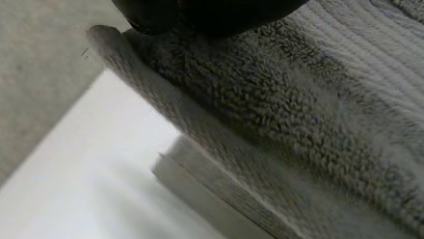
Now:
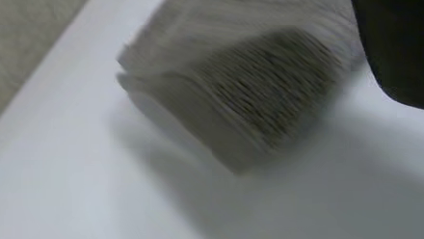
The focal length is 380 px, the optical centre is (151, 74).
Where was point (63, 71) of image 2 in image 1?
[70, 163]
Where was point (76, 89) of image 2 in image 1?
[91, 191]
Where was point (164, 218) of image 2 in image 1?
out of view
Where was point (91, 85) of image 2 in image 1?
[111, 190]
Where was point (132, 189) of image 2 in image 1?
out of view
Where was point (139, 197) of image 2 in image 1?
out of view
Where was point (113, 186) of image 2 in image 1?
out of view
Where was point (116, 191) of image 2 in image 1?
out of view
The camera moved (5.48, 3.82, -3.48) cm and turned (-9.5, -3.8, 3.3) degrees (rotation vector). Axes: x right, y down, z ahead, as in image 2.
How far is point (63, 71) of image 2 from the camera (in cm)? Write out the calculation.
In image 1: (70, 163)
Lens distortion: small
With the camera's turn undone = (70, 163) rotated by (9.5, 3.8, -3.3) degrees = (101, 101)
Shift in x = 101 - 63 = 38 px
Pixels from centre = 101 - 151 = -50 px
Depth = (focal length * move right - pixels from centre * move ahead) / shift = (380 * 5.48 - (-50) * (-3.48)) / 38 = (2082.4 - 174) / 38 = 1908.4 / 38 = 50.2 cm
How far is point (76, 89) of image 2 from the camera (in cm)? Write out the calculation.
In image 1: (91, 191)
Lens distortion: small
With the camera's turn undone = (91, 191) rotated by (9.5, 3.8, -3.3) degrees = (123, 127)
Shift in x = 123 - 76 = 47 px
Pixels from centre = 123 - 151 = -28 px
Depth = (focal length * move right - pixels from centre * move ahead) / shift = (380 * 5.48 - (-28) * (-3.48)) / 47 = (2082.4 - 97.44) / 47 = 1984.96 / 47 = 42.2 cm
